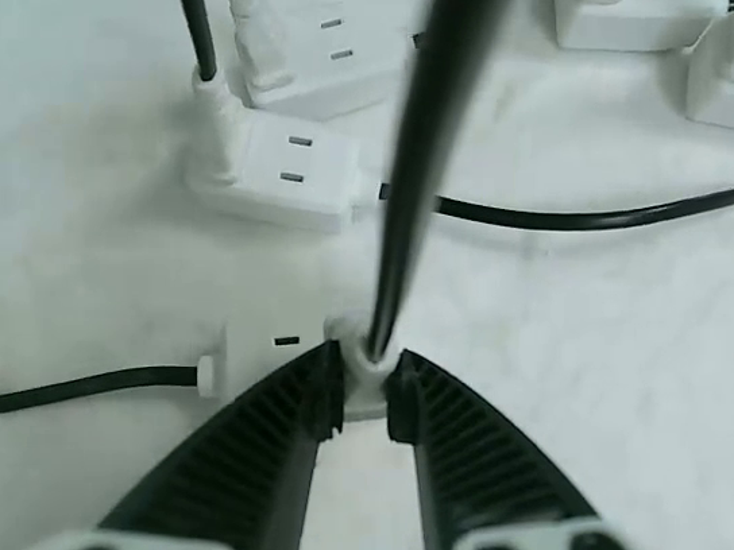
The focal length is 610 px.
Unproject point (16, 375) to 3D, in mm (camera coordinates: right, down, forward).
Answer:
(-105, 30, 186)

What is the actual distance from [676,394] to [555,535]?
4.74 inches

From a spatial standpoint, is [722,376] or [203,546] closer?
[203,546]

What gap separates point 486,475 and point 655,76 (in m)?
0.169

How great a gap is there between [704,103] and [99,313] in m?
0.202

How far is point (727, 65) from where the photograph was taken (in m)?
0.185

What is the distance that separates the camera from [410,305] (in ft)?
0.617

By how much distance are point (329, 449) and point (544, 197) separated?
0.337 feet

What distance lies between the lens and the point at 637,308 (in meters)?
0.186

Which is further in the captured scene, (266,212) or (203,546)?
(266,212)

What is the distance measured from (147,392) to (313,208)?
2.90 inches

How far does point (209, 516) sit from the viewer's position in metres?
0.085

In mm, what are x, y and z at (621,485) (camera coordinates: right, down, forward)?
(71, 59, 173)

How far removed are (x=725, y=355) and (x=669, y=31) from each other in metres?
0.109

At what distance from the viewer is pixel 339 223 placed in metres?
0.191

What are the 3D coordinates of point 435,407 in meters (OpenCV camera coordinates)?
(0.013, 0.025, 0.113)

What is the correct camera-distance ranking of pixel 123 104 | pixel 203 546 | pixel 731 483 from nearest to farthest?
pixel 203 546, pixel 731 483, pixel 123 104

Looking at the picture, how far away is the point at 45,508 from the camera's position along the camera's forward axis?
17.6 centimetres

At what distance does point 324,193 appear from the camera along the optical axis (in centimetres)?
18.9

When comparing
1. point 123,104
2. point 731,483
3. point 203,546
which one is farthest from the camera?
point 123,104

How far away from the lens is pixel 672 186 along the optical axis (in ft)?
0.641

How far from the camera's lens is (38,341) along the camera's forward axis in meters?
0.189

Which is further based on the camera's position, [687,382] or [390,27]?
[390,27]
